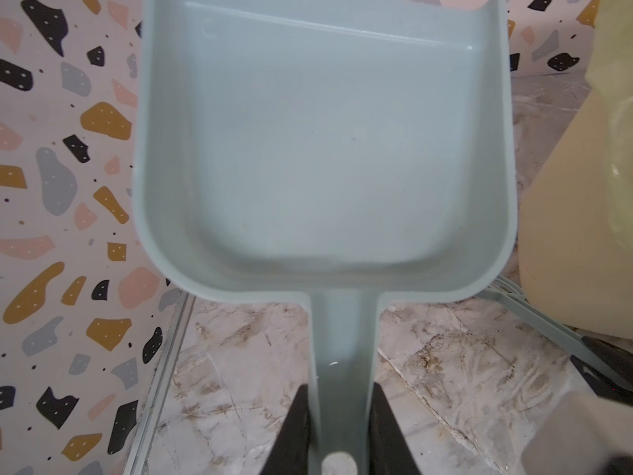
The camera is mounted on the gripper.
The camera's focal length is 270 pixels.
Should the gripper go up or down in the onboard camera view so it's aimed squarely at the dustpan at (326, 173)? up
How far forward until the jaws are level with the dustpan at (326, 173)? [inches] No need to be exact. Leave out the unit. 2
